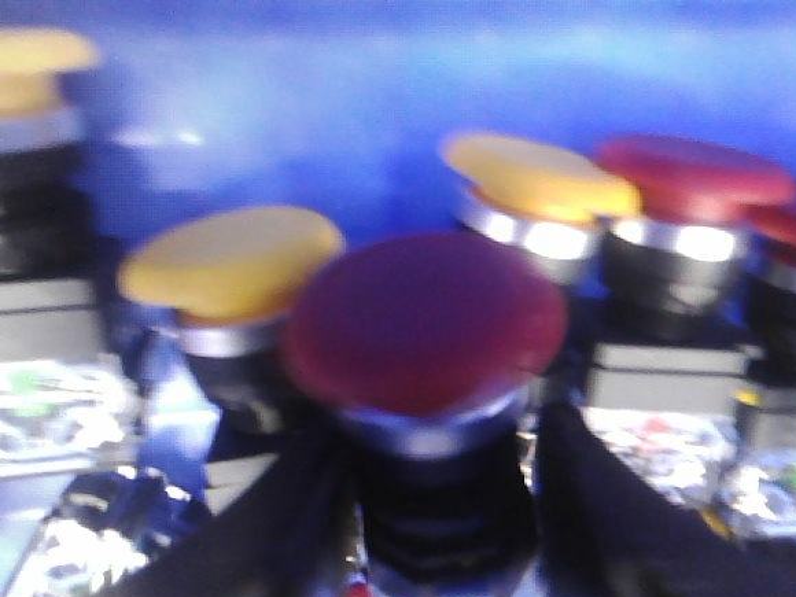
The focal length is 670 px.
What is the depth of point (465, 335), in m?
0.093
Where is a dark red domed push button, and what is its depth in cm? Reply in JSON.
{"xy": [431, 323], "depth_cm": 9.5}
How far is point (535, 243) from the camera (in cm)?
12.7
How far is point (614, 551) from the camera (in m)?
0.075
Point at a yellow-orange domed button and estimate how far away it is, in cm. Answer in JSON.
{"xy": [34, 54], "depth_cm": 11.0}
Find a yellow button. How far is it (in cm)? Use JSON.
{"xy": [236, 266], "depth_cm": 11.7}
